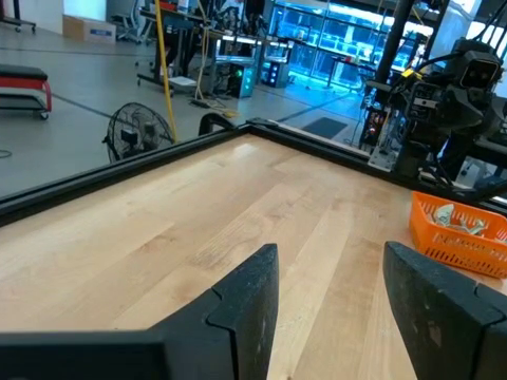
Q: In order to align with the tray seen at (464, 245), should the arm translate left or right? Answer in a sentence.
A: The lateral correction needed for the tray seen at (464, 245) is to the right.
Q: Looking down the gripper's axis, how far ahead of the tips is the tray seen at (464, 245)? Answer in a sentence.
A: To be level with the tray seen at (464, 245), the gripper must still advance 29.7 cm.
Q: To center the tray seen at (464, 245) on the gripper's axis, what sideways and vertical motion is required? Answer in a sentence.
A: The alignment correction needed for the tray seen at (464, 245) in the tool frame is 20.5 cm to the right and 15.9 cm down.
